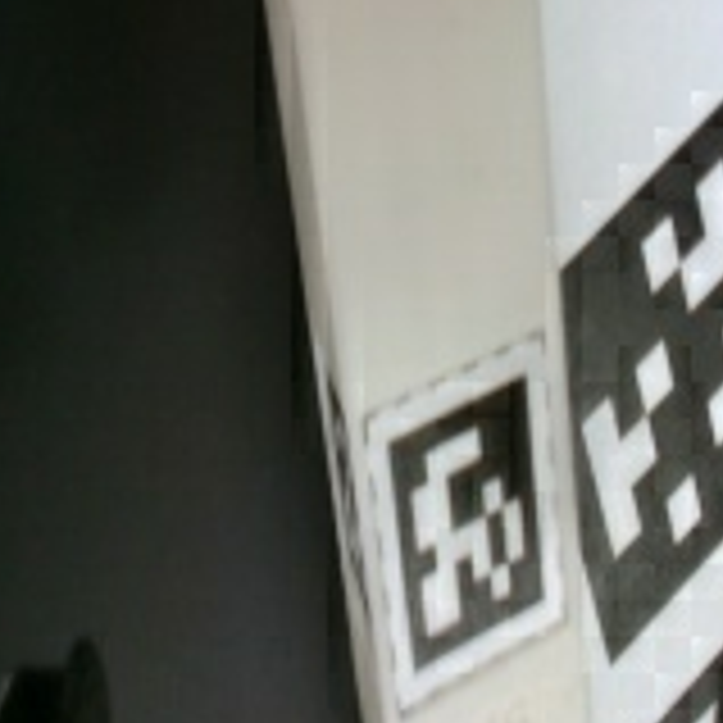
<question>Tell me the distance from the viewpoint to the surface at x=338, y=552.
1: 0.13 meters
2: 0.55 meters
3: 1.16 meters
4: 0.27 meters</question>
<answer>1</answer>
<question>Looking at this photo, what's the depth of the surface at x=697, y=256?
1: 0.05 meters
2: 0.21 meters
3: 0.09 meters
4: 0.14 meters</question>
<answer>4</answer>
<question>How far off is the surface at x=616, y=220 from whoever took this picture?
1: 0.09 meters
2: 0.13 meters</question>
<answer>2</answer>
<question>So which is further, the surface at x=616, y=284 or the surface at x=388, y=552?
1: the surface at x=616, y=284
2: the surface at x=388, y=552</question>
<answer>1</answer>
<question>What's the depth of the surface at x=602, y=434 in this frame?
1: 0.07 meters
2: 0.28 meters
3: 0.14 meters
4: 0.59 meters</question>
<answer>3</answer>
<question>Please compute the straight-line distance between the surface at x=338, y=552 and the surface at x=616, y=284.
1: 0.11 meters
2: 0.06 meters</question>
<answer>2</answer>
